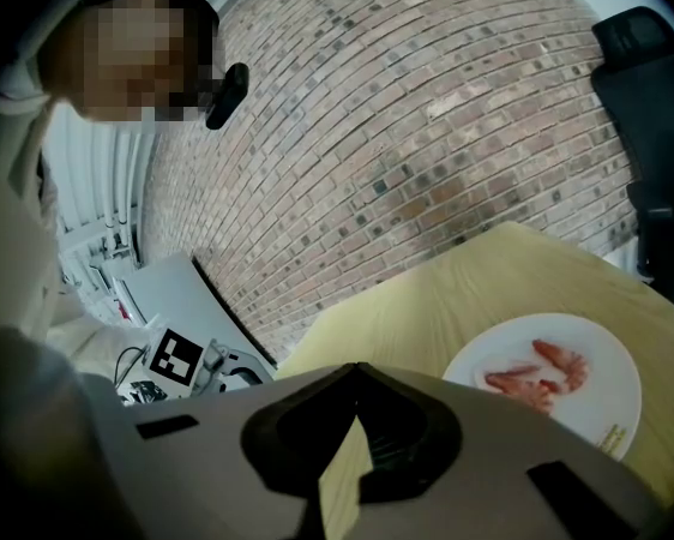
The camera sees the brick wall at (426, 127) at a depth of 0.424 meters.
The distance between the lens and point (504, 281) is 0.184 meters.
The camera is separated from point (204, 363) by 0.185 meters.
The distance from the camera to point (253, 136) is 0.655 meters.
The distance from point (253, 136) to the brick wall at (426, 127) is 0.692 meters.
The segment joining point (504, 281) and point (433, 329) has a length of 0.121 meters.
